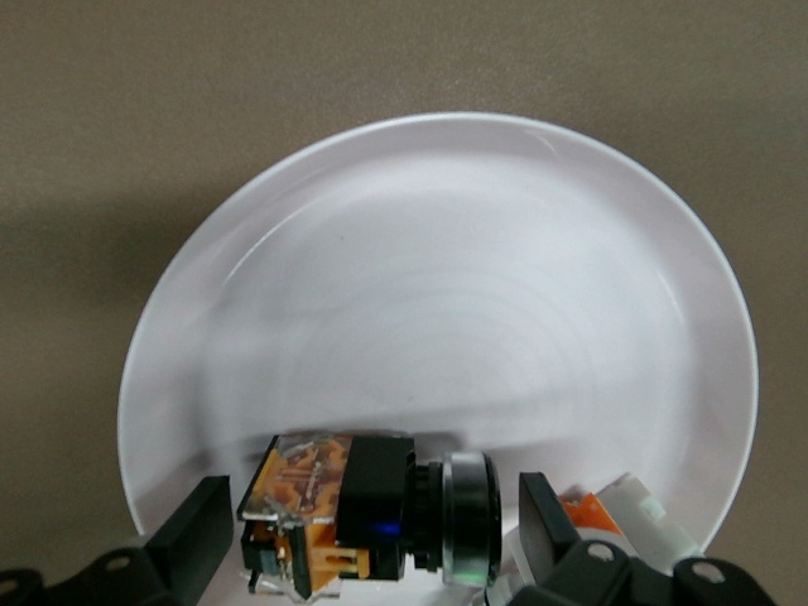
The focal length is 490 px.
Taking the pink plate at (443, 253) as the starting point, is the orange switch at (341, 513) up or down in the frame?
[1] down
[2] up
[1]
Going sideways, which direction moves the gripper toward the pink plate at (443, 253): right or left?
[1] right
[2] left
[1]
